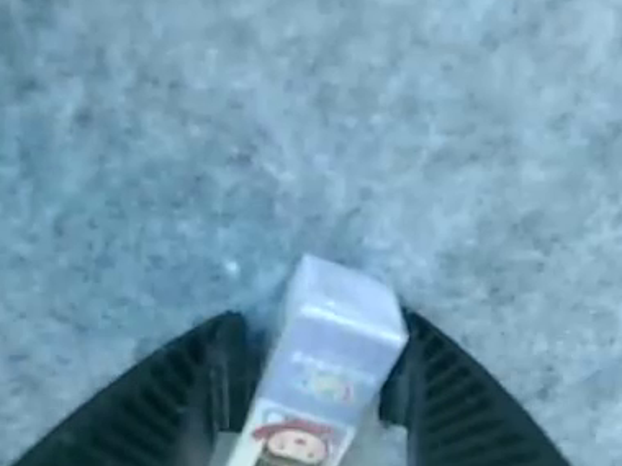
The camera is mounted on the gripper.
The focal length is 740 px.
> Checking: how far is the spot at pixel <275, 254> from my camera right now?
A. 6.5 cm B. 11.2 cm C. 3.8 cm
B
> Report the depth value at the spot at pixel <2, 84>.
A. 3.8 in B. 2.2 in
A
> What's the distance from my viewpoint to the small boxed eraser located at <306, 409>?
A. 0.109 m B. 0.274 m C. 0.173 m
A
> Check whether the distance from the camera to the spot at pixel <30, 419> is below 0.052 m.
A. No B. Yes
A
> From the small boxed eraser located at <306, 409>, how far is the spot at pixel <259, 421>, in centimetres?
0.7 cm
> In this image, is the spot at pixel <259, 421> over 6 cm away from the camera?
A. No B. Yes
B
